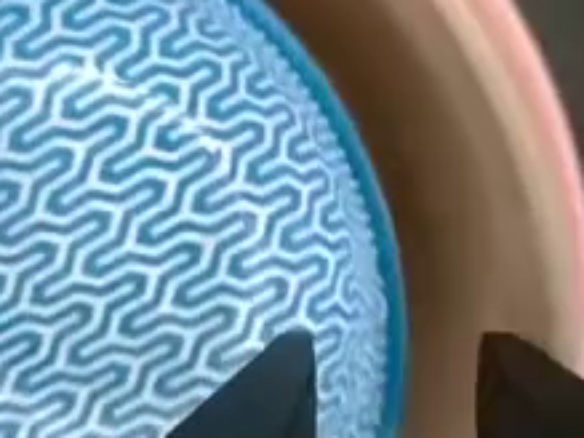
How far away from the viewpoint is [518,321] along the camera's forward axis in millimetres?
119

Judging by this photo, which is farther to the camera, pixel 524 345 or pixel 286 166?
pixel 286 166

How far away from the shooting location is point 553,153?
0.12m

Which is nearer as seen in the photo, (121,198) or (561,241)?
(561,241)

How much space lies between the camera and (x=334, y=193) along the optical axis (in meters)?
0.14

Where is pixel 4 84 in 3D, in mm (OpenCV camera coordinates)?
(-48, -22, 143)

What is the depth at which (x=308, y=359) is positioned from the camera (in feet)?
0.32

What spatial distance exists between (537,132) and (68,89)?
0.246 ft

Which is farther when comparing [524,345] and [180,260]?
[180,260]

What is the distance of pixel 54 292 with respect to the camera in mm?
146

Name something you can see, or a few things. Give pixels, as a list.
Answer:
- beige bowl (460, 142)

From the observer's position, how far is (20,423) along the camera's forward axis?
0.484ft

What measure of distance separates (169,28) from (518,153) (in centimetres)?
6.0

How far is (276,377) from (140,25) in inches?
2.90

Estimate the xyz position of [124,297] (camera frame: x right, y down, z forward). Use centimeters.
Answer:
(-2.8, 1.3, 14.4)

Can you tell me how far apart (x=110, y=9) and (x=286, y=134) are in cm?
3.5

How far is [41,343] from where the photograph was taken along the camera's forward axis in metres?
0.15

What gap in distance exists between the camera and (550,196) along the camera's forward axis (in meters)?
0.12
